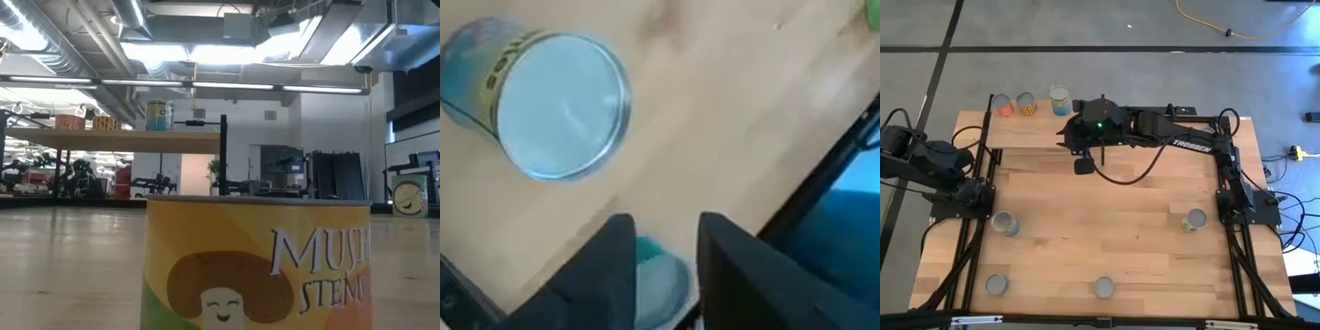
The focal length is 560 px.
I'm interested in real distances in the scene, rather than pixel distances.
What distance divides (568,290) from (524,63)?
173mm

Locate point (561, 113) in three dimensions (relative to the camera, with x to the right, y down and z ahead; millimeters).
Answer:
(-44, -23, 245)

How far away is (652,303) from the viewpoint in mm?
404

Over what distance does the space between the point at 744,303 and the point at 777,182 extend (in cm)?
43.4

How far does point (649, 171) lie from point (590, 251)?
32.5 cm

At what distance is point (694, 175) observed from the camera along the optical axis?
0.44 meters

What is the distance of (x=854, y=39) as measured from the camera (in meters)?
0.51

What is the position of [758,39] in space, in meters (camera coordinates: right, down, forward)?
(0.075, -0.098, 0.439)

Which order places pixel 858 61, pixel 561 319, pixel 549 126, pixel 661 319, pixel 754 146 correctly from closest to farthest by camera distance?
pixel 561 319 → pixel 549 126 → pixel 661 319 → pixel 754 146 → pixel 858 61

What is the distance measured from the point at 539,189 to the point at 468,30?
114mm

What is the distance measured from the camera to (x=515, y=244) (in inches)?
14.17

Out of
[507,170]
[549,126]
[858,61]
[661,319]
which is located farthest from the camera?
[858,61]

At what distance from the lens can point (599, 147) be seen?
26.1cm

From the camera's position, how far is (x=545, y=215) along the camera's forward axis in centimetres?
36.7

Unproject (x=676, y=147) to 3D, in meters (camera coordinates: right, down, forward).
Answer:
(0.012, -0.013, 0.420)

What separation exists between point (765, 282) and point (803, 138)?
44.6 cm

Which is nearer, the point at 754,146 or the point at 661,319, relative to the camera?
the point at 661,319

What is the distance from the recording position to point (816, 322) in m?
0.07

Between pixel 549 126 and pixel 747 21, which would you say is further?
pixel 747 21

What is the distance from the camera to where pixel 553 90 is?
0.24 m

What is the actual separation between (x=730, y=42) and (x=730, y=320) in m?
0.36

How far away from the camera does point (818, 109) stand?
50.8 centimetres

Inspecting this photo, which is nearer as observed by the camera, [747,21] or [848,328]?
[848,328]
